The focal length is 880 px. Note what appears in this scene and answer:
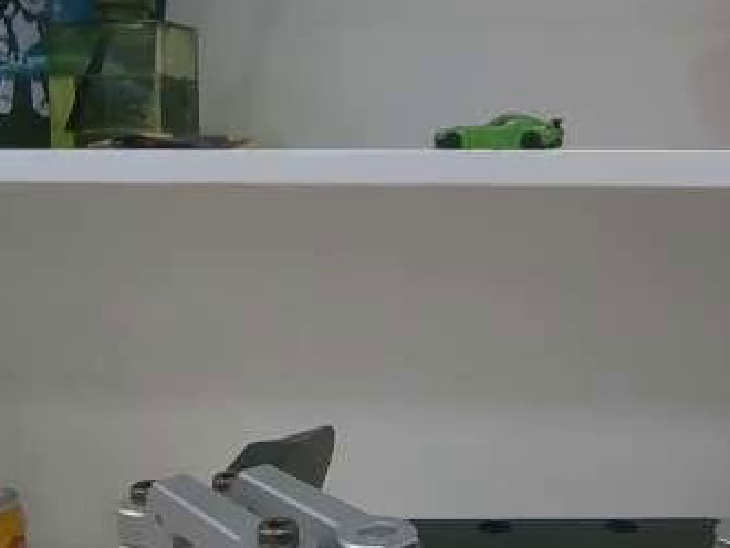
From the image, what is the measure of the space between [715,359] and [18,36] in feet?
1.80

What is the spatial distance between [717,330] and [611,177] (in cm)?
28.6

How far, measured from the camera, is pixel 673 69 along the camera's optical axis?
634 mm

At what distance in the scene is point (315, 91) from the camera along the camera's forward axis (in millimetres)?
708

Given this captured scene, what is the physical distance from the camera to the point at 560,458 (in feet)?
2.28

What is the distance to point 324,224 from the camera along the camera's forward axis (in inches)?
28.42

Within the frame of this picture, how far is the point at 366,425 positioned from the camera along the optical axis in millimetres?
733

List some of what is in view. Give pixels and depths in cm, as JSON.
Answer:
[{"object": "tiny green toy car", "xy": [496, 133], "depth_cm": 53.0}]

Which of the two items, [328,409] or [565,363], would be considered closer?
[565,363]

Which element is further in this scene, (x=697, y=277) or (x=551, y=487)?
(x=551, y=487)

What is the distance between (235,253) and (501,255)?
221 mm

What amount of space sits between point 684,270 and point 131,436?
1.596 ft

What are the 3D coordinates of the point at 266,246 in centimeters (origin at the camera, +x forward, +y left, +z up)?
(73.7, 7.8, 2.3)

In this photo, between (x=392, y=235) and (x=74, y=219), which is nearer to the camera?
(x=392, y=235)

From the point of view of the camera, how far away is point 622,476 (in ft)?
2.24

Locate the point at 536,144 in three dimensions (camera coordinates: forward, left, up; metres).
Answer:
(0.523, -0.105, 0.079)

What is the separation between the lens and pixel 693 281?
65.0cm

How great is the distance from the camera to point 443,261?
700 millimetres
